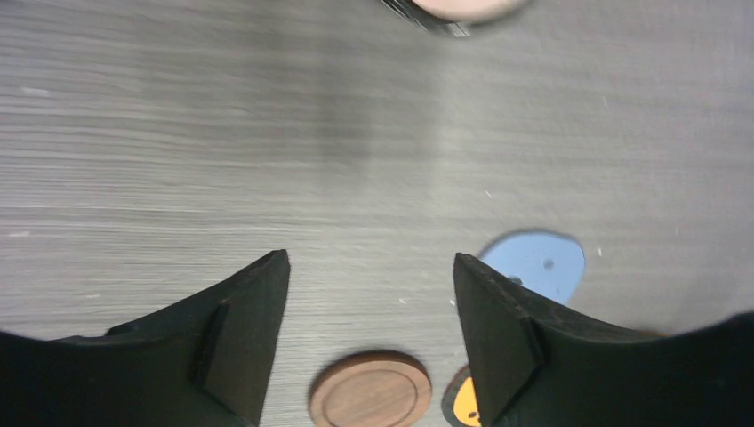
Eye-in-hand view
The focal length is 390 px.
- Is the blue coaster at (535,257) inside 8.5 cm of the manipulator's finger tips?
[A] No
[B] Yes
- A
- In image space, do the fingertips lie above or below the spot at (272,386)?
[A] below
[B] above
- B
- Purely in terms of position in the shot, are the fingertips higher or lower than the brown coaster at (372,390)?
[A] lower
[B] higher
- B
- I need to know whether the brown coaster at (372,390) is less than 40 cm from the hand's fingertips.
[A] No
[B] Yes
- B
